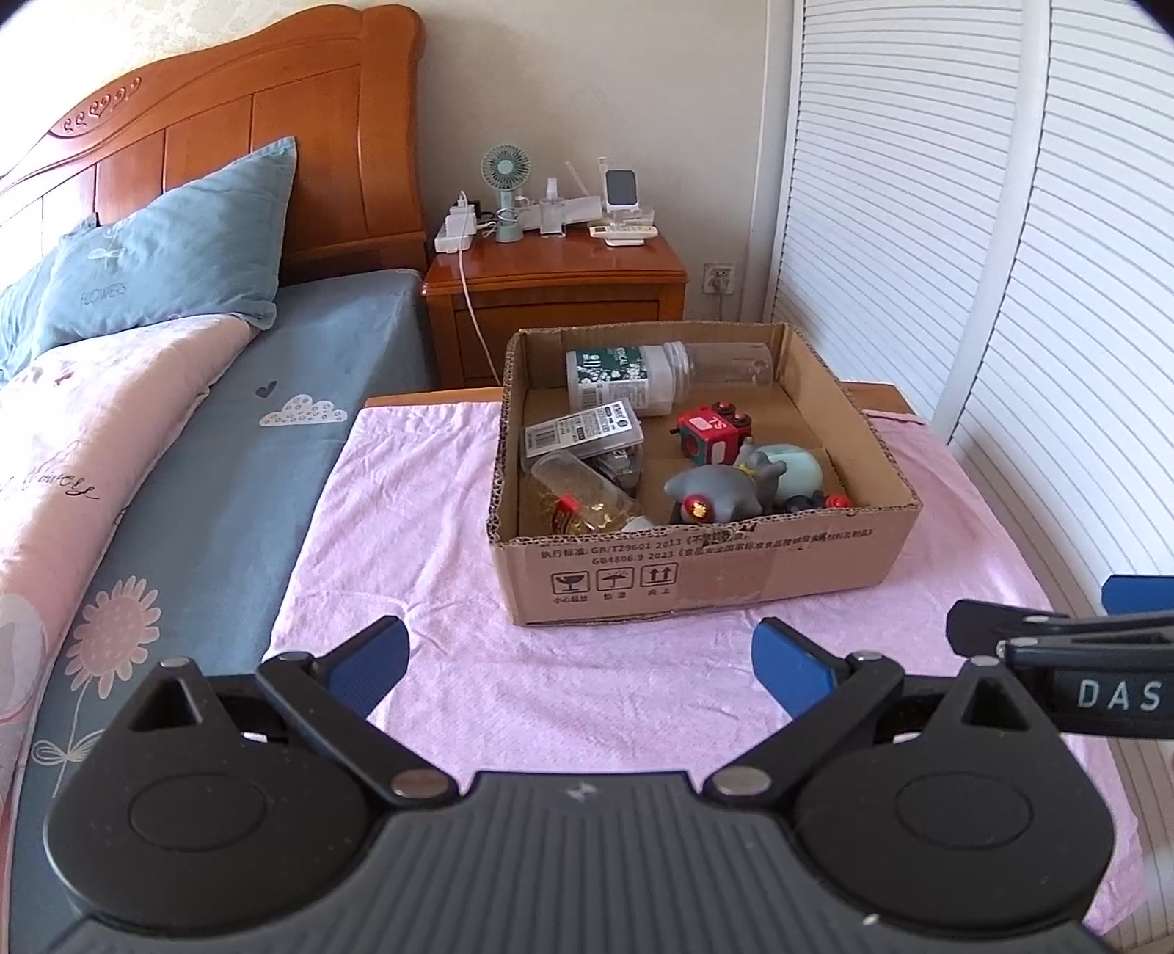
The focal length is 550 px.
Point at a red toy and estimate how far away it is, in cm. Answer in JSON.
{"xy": [708, 436], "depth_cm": 37.7}
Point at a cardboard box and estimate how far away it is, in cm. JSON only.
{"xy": [704, 565], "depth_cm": 29.1}
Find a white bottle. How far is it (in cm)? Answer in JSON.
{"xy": [624, 378], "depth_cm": 42.1}
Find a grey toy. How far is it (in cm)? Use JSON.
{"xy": [715, 495], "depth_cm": 30.9}
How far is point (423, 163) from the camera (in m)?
1.03
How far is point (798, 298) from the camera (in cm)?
116.1
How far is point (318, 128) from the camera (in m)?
0.83
